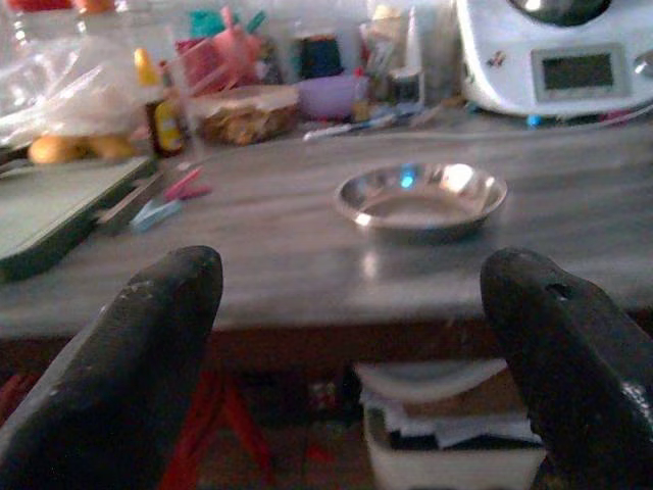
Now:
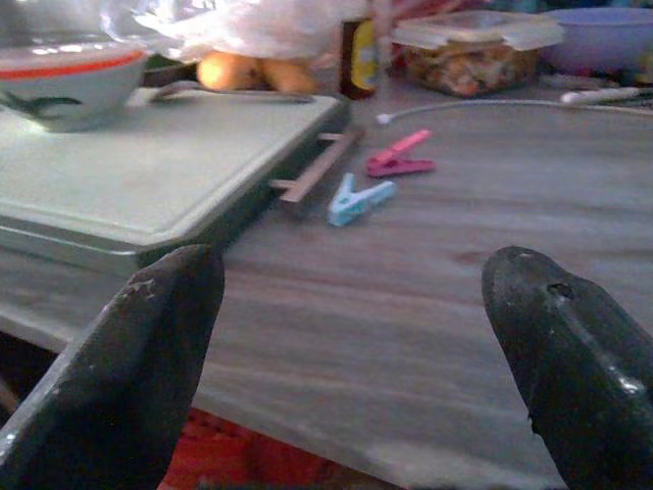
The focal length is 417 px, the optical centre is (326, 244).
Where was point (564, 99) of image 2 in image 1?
[305, 137]
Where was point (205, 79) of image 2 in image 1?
[36, 156]
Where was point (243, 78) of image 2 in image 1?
[70, 152]
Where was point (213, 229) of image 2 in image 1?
[49, 244]
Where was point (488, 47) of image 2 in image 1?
[249, 111]
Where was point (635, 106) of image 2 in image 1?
[352, 135]
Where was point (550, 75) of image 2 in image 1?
[303, 123]
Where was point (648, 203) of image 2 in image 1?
[324, 186]
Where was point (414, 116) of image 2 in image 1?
[207, 162]
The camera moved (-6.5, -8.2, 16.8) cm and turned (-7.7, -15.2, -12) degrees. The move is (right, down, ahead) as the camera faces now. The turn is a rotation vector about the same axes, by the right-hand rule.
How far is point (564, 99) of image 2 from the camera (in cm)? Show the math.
Same point in image 1: (305, 137)
Lens distortion: small
Without the rotation = (305, 137) rotated by (7.7, 15.2, 12) degrees = (449, 80)
Parallax in x = 449 - 564 = -115 px
Pixels from centre = 449 - 326 = 123 px
Depth = (focal length * move right - pixels from centre * move ahead) / parallax = (417 * (-6.5) - 123 * 16.8) / (-115) = (-2710.5 - 2066.4) / (-115) = -4776.9 / (-115) = 41.5 cm
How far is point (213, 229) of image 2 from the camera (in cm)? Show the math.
Same point in image 1: (49, 244)
Lens distortion: small
Without the rotation = (49, 244) rotated by (7.7, 15.2, 12) degrees = (194, 150)
Parallax in y = 150 - 229 = -79 px
Pixels from centre = 150 - 244 = -94 px
Depth = (focal length * move down - pixels from centre * move ahead) / parallax = (417 * (-8.2) - (-94) * 16.8) / (-79) = (-3419.4 - (-1579.2)) / (-79) = -1840.2 / (-79) = 23.3 cm
